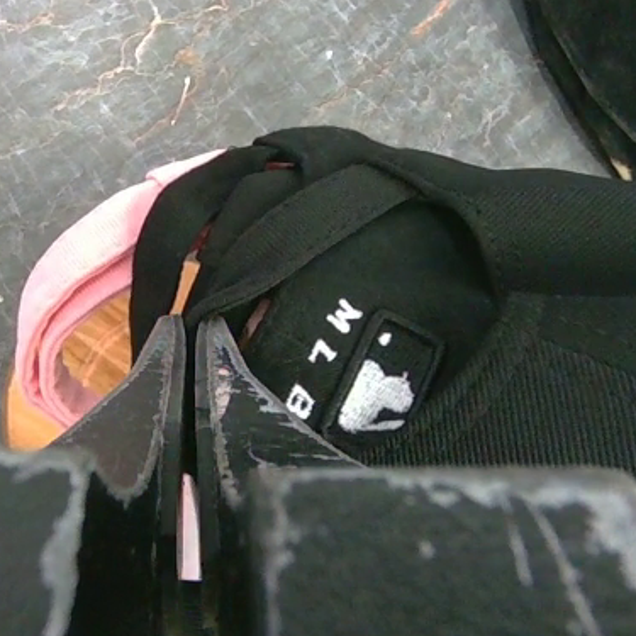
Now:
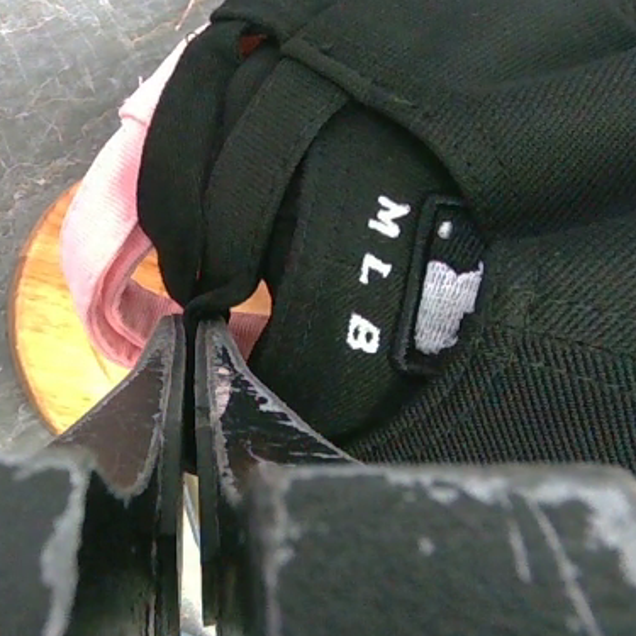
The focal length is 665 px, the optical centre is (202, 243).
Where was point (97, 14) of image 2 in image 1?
[100, 122]
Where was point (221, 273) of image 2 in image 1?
moved
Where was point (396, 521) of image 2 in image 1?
on the gripper
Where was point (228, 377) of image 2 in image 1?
on the gripper
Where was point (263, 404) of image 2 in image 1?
on the gripper
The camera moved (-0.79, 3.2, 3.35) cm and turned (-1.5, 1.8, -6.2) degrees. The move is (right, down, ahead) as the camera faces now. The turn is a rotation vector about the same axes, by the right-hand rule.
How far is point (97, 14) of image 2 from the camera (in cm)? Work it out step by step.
In image 1: (100, 122)
Lens distortion: small
With the camera's turn undone = (100, 122) rotated by (1.5, -1.8, 6.2) degrees = (93, 92)
Shift in y = 92 - 14 = 78 px
Pixels from centre = 92 - 243 = -151 px
Depth = (focal length * move down - pixels from centre * move ahead) / shift = (665 * 3.2 - (-151) * 3.35) / 78 = (2128 - (-505.85)) / 78 = 2633.85 / 78 = 33.8 cm
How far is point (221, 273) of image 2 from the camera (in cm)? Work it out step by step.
In image 1: it moved, so can't triangulate
Depth: about 13.5 cm
